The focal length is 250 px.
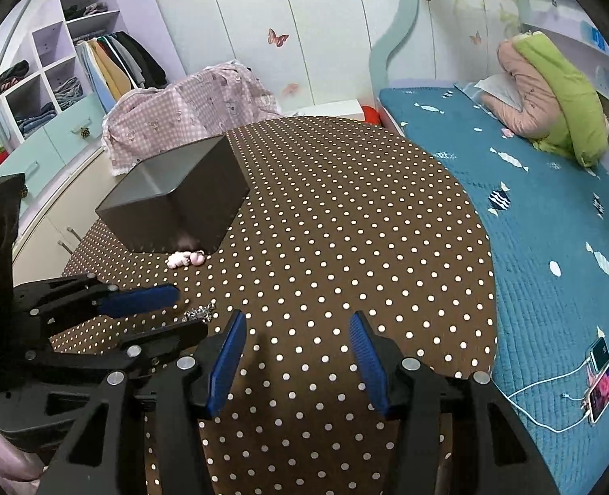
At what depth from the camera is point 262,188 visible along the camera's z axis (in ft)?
0.83

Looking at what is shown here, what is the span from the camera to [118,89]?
788 mm

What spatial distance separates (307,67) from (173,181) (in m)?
1.45

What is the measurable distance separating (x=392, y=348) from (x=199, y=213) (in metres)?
0.16

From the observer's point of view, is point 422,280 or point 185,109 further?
point 185,109

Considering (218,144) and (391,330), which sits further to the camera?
(218,144)

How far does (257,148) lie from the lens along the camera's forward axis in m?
0.33

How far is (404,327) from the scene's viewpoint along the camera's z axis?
4.98 inches

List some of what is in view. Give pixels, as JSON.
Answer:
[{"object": "phone", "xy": [603, 389]}, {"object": "teal bed cover", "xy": [541, 216]}]

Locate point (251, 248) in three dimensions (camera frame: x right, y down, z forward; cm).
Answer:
(-4.2, 0.0, 19.6)

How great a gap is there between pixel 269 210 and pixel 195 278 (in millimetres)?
89

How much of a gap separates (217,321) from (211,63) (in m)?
1.62

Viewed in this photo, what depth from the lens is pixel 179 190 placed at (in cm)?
16.0

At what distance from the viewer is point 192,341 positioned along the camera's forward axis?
0.13 m

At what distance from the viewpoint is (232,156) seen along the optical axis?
0.22 metres

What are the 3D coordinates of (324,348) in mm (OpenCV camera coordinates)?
(11, 56, 130)

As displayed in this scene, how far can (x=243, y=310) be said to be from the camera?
15.9 cm

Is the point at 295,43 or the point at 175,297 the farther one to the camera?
the point at 295,43
